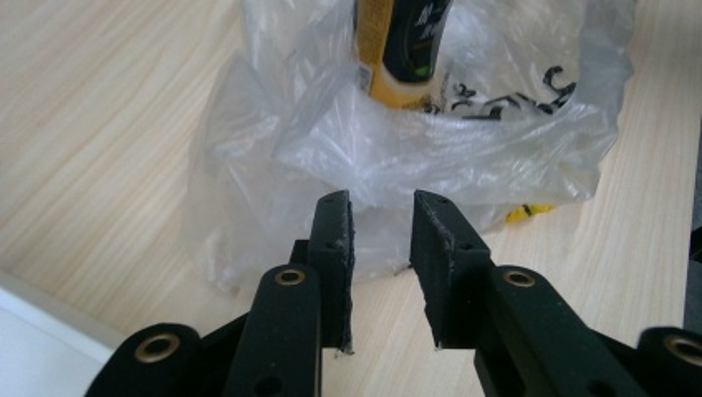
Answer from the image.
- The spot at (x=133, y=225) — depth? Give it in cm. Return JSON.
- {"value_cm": 20.9}
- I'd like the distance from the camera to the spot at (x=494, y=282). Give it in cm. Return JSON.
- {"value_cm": 7.1}
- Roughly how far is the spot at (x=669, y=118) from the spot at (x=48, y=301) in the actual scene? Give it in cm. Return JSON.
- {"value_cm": 41.2}
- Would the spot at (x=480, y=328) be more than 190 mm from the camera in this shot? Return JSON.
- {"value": false}
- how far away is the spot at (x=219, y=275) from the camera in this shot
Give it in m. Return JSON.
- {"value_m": 0.200}
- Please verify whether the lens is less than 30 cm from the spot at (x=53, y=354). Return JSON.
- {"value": true}
